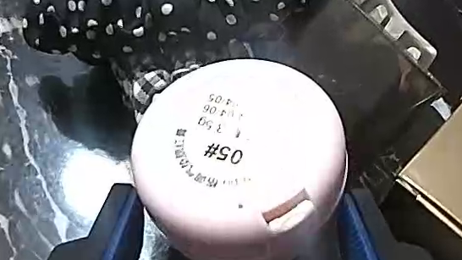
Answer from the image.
To pick up the round pink compact, how wide is it across?
1. 4.9 cm
2. 8.0 cm
3. 3.0 cm
1
Estimate, in the real 3D scene, the distance from the polka-dot scrunchie near (202,0) to the round pink compact near (239,153).
1. 3.3 cm
2. 4.9 cm
2
What's the distance to the round pink compact from the camera position?
1. 6.5 cm
2. 3.7 cm
3. 19.6 cm
4. 11.2 cm
4
